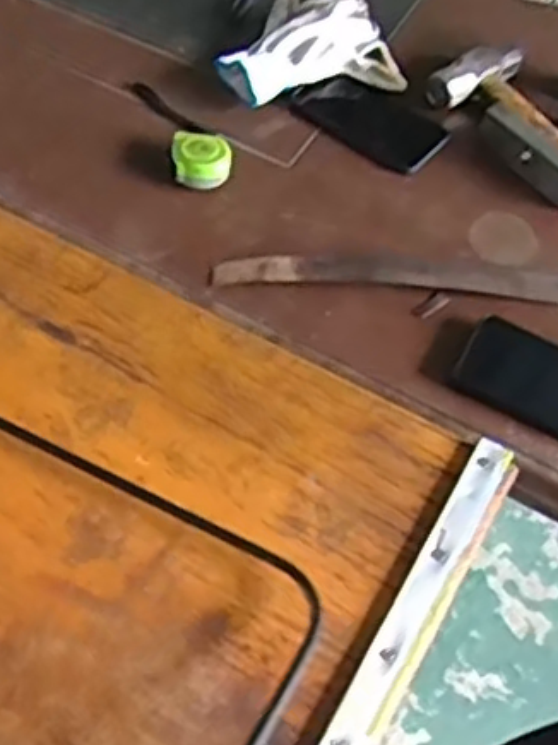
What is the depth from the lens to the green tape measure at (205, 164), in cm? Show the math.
Edge pixels: (170, 160), (233, 160)
True span across the view: about 6.2 cm
Span in the image = 233 - 170 = 63 px
Focal length: about 980 px
Distance = focal length * true span / span in the image = 980 * 6.2 / 63 = 96.4 cm
